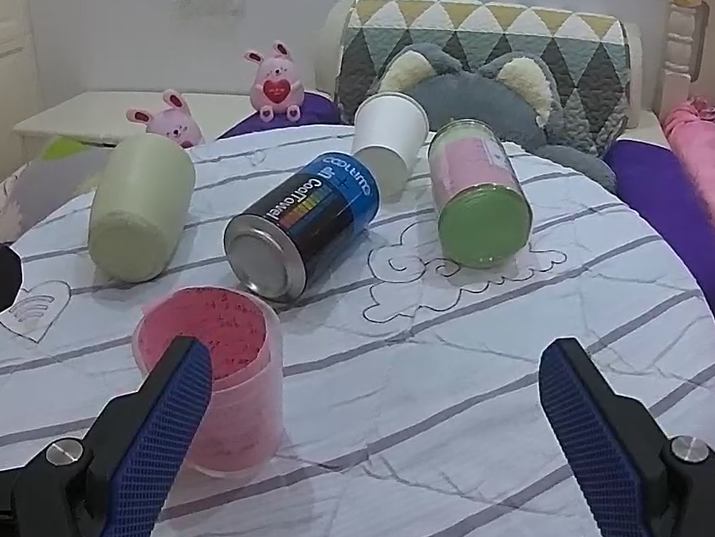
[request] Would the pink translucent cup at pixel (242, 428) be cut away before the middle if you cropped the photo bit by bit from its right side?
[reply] no
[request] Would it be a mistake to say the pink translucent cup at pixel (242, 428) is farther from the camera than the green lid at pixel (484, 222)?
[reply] yes
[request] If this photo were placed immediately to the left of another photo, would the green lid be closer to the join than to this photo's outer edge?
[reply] yes
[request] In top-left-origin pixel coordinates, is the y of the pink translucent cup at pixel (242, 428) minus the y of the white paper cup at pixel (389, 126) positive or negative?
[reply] positive
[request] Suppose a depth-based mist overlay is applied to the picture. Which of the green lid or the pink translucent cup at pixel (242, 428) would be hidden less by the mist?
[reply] the pink translucent cup
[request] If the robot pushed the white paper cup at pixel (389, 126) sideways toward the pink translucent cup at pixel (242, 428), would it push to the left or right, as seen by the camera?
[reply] left
